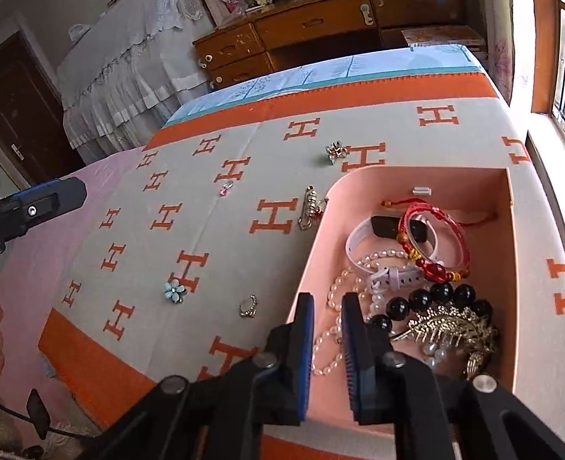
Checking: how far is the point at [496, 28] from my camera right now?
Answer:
0.444 m
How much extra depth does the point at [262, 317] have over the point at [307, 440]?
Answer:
0.074 m
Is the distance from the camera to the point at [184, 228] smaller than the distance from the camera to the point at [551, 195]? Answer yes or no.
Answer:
yes
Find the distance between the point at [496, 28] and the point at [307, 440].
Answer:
0.827 m
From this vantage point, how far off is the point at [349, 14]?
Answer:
0.901 m
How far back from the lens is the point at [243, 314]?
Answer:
0.238 m
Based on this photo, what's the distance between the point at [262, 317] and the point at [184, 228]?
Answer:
0.171 m
